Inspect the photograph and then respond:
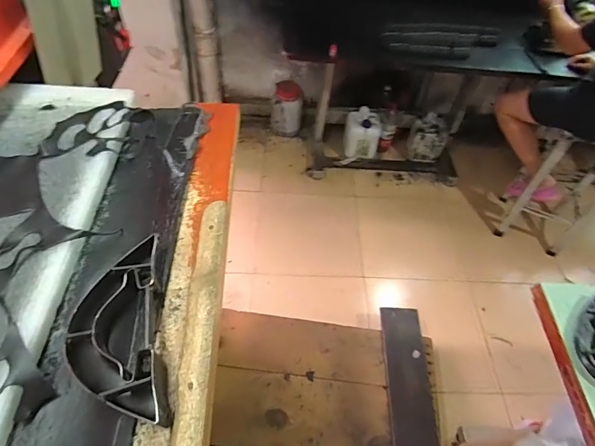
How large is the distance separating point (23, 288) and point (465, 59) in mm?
1576

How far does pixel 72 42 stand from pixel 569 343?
1.272 m

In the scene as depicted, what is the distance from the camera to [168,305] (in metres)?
0.574

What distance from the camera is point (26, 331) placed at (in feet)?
1.695

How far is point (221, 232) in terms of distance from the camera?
613mm

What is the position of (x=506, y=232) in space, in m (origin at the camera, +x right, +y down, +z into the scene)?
(1.082, 0.048, 2.016)

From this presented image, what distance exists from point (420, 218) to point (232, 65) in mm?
1343

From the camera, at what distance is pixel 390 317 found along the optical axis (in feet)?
4.880

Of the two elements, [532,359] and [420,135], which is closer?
[532,359]

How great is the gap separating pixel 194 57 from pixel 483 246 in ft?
5.960

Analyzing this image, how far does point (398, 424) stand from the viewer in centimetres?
129.3

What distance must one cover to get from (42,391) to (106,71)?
0.851m

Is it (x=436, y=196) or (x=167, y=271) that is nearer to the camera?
(x=167, y=271)

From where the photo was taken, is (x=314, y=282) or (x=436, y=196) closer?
(x=314, y=282)

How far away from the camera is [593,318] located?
34.80 inches

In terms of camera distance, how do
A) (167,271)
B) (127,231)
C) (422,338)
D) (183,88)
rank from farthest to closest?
(183,88), (422,338), (127,231), (167,271)

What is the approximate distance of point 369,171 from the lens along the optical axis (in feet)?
7.310

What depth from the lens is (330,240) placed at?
1.924 metres

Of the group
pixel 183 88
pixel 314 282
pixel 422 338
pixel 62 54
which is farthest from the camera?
pixel 183 88

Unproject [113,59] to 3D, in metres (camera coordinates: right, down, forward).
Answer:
(-0.490, -0.436, 1.073)

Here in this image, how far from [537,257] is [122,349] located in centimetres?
206.9

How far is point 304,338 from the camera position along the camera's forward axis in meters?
1.510

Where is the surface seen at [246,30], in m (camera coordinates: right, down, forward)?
(-0.253, -0.969, 2.003)
